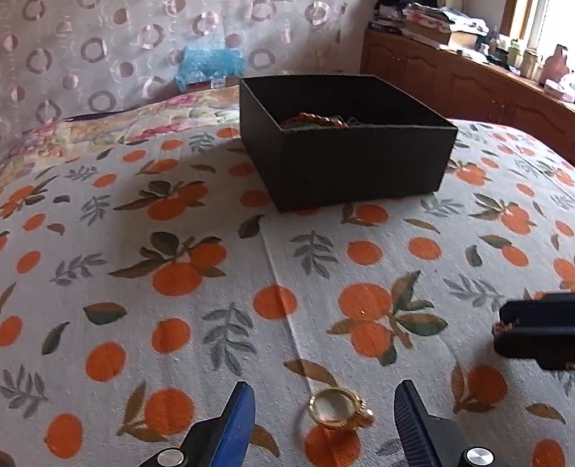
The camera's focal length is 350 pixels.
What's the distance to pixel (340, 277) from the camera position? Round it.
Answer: The camera is 18cm from pixel (340, 277).
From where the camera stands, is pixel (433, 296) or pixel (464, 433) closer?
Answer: Pixel (464, 433) is closest.
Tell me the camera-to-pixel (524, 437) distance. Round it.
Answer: That's 11cm.
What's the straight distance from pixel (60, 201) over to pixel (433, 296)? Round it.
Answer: Approximately 28cm.
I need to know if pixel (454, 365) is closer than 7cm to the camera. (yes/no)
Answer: No
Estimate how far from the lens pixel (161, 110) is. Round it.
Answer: Its depth is about 120cm.
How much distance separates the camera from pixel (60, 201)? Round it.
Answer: Roughly 24cm.
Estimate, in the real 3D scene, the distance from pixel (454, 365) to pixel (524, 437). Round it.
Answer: Looks like 5cm.
